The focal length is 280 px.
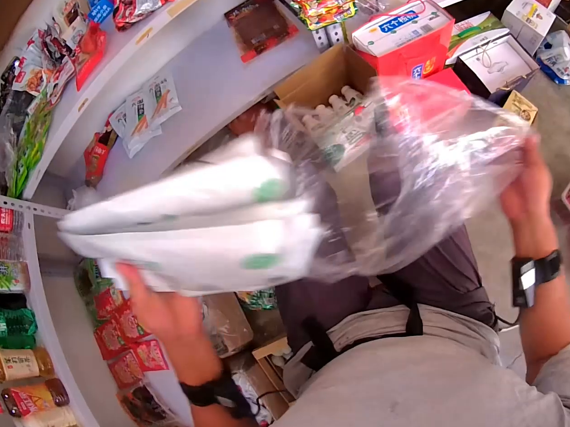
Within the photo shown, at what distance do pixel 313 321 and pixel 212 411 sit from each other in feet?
0.76

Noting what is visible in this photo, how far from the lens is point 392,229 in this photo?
408 mm

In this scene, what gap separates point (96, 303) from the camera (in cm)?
83.3

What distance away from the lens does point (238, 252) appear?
0.23m

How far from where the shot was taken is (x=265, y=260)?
0.23 meters

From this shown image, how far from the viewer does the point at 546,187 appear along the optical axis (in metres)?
0.25

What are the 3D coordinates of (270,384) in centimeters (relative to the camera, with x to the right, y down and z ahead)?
(-6.4, 53.8, 76.5)

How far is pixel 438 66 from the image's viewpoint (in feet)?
2.28

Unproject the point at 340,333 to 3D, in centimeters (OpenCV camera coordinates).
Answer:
(8.5, 19.8, 42.5)

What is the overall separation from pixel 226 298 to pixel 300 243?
2.494ft

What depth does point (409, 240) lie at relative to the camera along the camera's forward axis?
0.39m

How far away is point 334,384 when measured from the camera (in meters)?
0.28

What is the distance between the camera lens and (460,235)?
1.276ft

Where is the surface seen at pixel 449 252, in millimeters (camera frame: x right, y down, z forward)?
(261, 67, 391)
